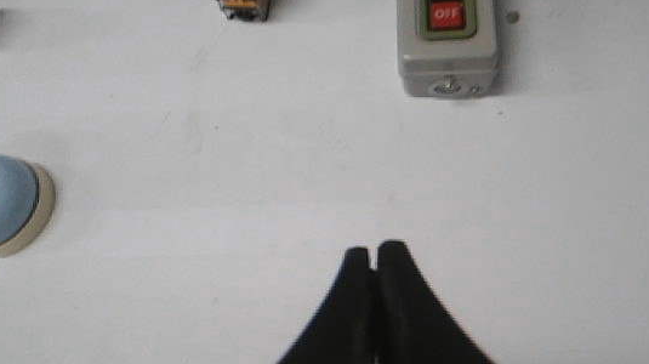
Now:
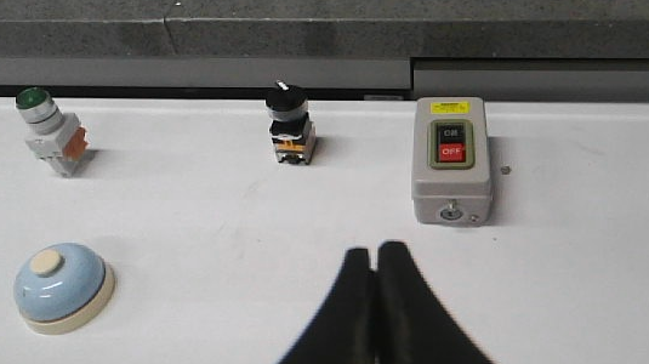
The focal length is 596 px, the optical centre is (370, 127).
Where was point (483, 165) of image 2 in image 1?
[488, 33]
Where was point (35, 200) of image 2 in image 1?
out of view
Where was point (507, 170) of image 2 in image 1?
[515, 17]
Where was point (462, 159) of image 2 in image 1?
[461, 25]
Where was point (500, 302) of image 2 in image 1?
[505, 194]
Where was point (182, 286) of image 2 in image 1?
[134, 193]
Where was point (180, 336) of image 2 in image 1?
[141, 255]
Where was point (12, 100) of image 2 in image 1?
out of view
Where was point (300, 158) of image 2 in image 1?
[253, 14]
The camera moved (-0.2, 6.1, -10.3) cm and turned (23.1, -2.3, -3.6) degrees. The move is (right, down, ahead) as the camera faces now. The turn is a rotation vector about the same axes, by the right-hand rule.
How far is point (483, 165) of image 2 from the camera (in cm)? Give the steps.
Same point in image 1: (488, 33)
Lens distortion: small
Without the rotation = (488, 33) rotated by (-23.1, 2.3, 3.6) degrees = (514, 286)
Disparity in y = 286 - 165 = 121 px
Pixels from centre = 286 - 127 = 159 px
Depth = (focal length × move down - pixels from centre × move ahead) / disparity = (596 × 6.1 - 159 × (-10.3)) / 121 = (3635.6 - (-1637.7)) / 121 = 5273.3 / 121 = 43.6 cm
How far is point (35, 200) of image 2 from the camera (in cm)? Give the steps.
Same point in image 1: out of view, so can't triangulate
Depth by eye ≈ 51.7 cm
